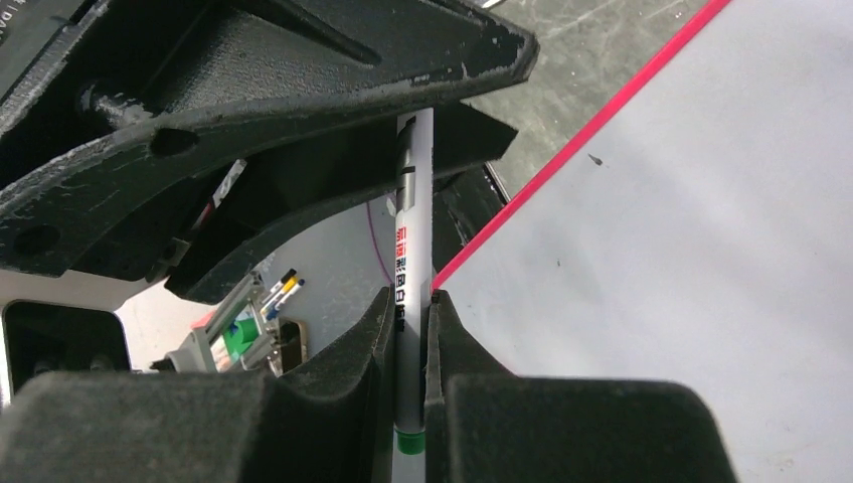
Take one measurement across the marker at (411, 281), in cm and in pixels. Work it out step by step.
Actual size ~ 1.0 cm
Opposite edges: (394, 281), (430, 281)
Apparent size = 430 - 394 = 36 px
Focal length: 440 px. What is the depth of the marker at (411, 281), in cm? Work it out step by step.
Depth = focal length * actual size / apparent size = 440 * 1.0 / 36 = 12.2 cm
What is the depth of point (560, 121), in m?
0.408
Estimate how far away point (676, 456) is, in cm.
3.2
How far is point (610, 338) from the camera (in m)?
0.256
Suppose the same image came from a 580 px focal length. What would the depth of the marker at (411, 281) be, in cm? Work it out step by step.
Depth = focal length * actual size / apparent size = 580 * 1.0 / 36 = 16.1 cm
